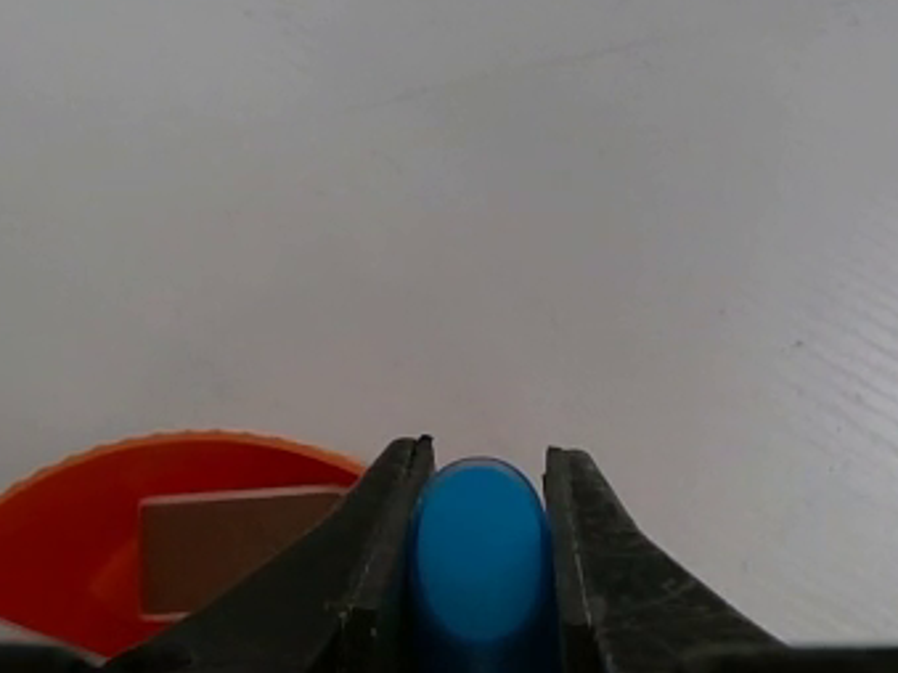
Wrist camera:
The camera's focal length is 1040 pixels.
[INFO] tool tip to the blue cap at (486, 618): 47 mm
